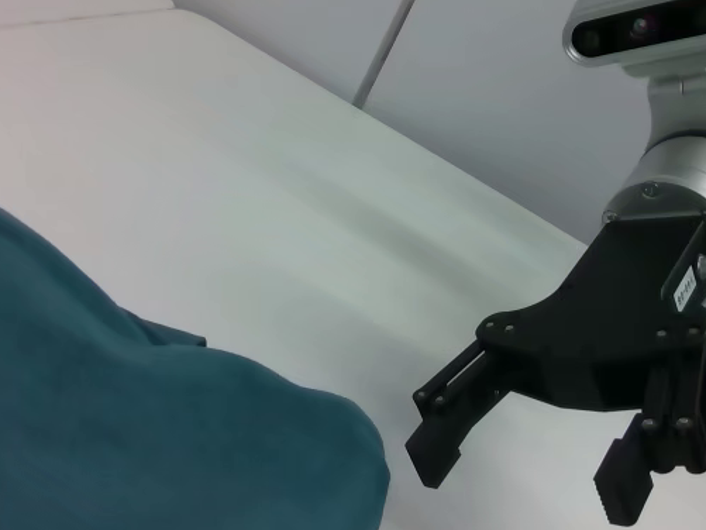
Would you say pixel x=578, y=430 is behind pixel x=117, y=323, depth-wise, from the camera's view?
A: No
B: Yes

B

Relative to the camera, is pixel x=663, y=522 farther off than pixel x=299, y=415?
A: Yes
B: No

A

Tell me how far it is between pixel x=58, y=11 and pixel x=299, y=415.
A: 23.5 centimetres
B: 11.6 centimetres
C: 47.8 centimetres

C

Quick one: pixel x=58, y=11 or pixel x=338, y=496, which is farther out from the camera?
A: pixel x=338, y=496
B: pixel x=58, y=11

B

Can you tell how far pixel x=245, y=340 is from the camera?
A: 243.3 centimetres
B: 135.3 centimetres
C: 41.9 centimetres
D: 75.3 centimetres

C

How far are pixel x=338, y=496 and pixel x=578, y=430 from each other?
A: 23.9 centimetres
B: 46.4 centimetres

A

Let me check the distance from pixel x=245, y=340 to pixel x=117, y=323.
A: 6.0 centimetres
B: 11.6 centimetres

B

